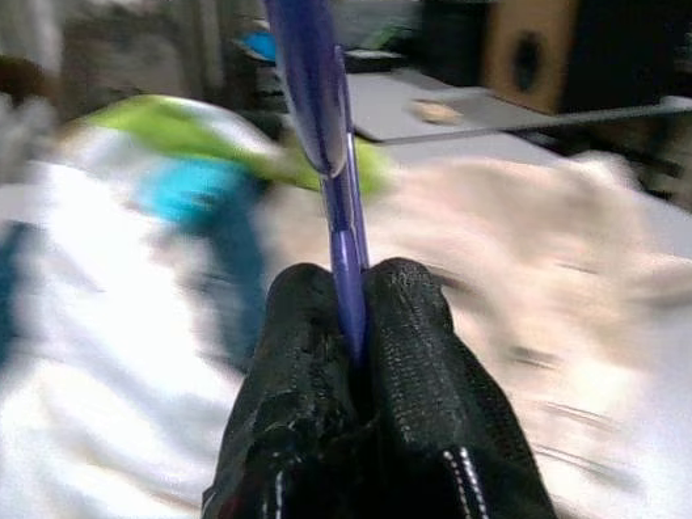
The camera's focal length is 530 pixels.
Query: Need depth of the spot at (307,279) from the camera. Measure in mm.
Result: 87 mm.
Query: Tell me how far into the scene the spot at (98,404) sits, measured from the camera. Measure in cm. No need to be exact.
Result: 23 cm.
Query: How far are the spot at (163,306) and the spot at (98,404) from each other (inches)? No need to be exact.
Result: 2 in.
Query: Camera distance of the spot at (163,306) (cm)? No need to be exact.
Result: 27 cm.
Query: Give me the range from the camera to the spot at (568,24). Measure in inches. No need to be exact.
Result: 35 in.
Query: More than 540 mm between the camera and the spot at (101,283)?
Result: No.
